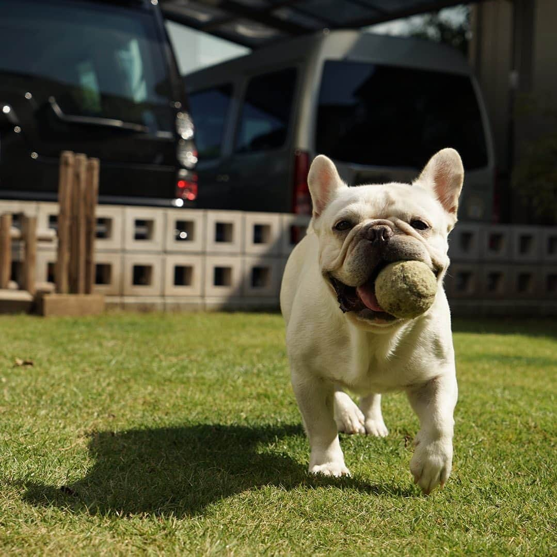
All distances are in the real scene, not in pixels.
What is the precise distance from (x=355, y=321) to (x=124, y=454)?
1.04 metres

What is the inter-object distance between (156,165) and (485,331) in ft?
11.5

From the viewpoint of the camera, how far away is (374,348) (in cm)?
301

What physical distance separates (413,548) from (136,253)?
611 centimetres

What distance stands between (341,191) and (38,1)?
5.11 m

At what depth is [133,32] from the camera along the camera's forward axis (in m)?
7.62

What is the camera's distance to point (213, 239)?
841 centimetres

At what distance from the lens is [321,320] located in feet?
10.2

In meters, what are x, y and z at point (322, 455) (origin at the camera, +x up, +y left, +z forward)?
(-0.66, -0.16, 3.06)

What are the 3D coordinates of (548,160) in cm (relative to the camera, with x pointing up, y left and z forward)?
(154, -354, 1078)

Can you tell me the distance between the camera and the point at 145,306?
26.7 feet

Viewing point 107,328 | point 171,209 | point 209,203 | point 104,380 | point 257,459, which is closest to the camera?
point 257,459

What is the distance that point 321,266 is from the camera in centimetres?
298

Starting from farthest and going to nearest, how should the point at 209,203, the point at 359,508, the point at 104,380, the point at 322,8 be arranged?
1. the point at 322,8
2. the point at 209,203
3. the point at 104,380
4. the point at 359,508

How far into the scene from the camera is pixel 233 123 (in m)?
10.1

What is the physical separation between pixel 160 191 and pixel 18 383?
391 cm

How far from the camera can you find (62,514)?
2477 mm

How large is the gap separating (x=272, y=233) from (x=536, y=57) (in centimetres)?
674

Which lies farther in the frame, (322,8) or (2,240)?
(322,8)

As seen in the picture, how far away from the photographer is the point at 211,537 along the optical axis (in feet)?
7.70

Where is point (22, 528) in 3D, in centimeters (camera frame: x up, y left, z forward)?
(-71, 73, 234)

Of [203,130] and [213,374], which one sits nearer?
[213,374]
